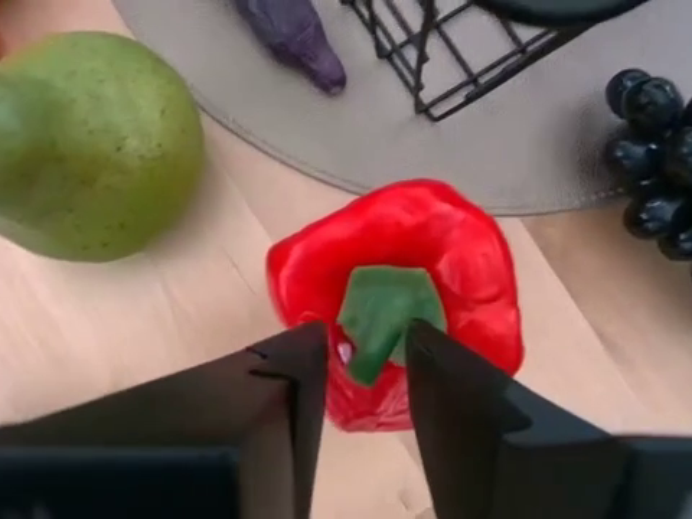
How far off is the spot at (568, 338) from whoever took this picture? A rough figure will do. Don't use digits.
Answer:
twenty centimetres
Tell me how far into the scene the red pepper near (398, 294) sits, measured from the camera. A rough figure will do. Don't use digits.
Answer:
twelve centimetres
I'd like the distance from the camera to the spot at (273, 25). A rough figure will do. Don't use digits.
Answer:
eighteen centimetres
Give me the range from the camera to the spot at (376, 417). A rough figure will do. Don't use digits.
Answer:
thirteen centimetres
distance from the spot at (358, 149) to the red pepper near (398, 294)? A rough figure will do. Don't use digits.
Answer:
ten centimetres
